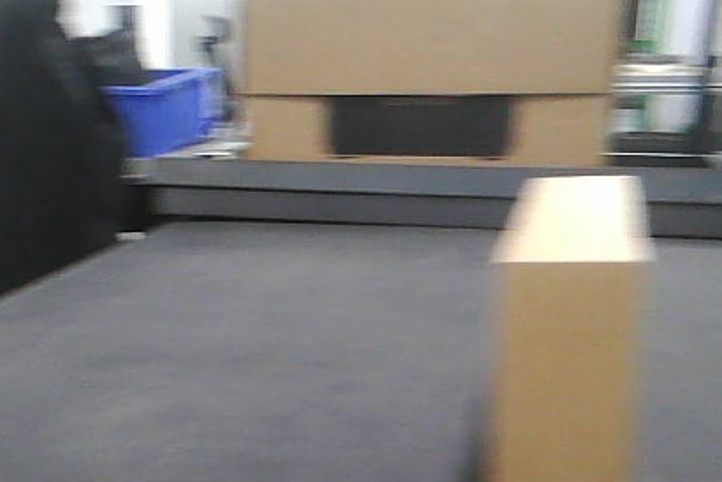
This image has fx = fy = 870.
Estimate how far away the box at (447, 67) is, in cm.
107.1
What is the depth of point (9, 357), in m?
0.687
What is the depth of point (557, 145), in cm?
108.2
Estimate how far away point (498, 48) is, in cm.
105.7
